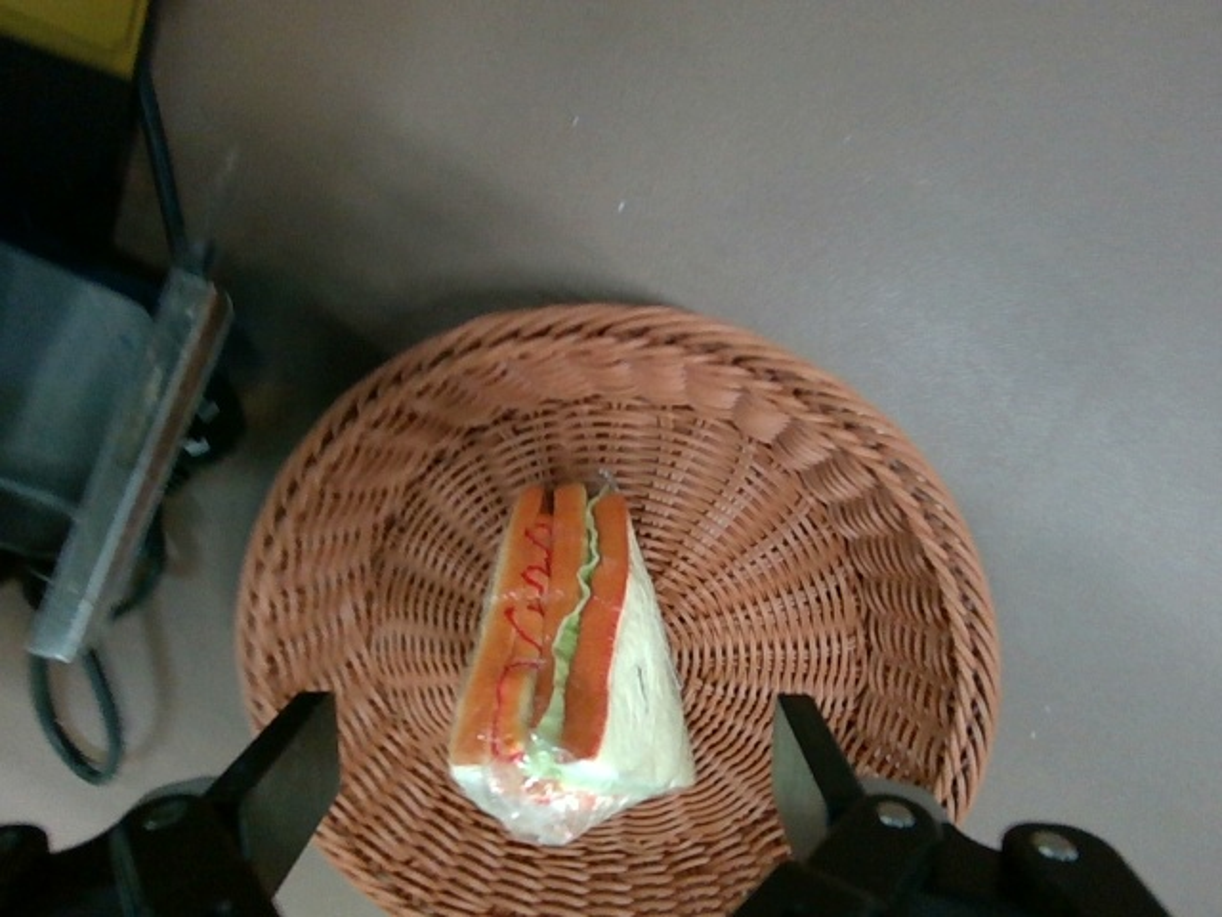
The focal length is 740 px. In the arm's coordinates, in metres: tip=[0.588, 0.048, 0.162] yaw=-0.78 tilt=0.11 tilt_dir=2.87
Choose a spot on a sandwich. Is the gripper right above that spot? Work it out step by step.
Sandwich: at (564, 669)
Going straight down, the gripper lands at: (608, 553)
Offset right in the image ≈ -0.010 m
Offset up in the image ≈ -0.024 m
Image right, in the arm's axes = (cos(yaw), sin(yaw)) = (cos(-0.78), sin(-0.78)) = (0.711, -0.703)
Image up, in the arm's axes = (-sin(yaw), cos(yaw)) = (0.703, 0.711)
Move = offset right · image right + offset up · image up = -0.010 · (0.711, -0.703) + (-0.024) · (0.703, 0.711) = (-0.024, -0.010) m
Goal = tip + move = (0.588, 0.048) + (-0.024, -0.010) = (0.564, 0.038) m
Distance to move = √((-0.024)² + (-0.010)²) = 0.026 m
Lined up (within 0.02 m)? 0.026 ≥ 0.02, so no
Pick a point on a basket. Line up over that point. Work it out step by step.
Basket: at (821, 497)
Going straight down, the gripper lands at: (608, 553)
Offset right in the image ≈ 0.081 m
Offset up in the image ≈ 0.010 m
Image right, in the arm's axes = (cos(yaw), sin(yaw)) = (cos(-0.78), sin(-0.78)) = (0.711, -0.703)
Image up, in the arm's axes = (-sin(yaw), cos(yaw)) = (0.703, 0.711)
Move = offset right · image right + offset up · image up = 0.081 · (0.711, -0.703) + 0.010 · (0.703, 0.711) = (0.065, -0.050) m
Goal = tip + move = (0.588, 0.048) + (0.065, -0.050) = (0.653, -0.002) m
Distance to move = √(0.065² + (-0.050)²) = 0.082 m
Lined up already (within 0.02 m)? 0.082 ≥ 0.02, so no
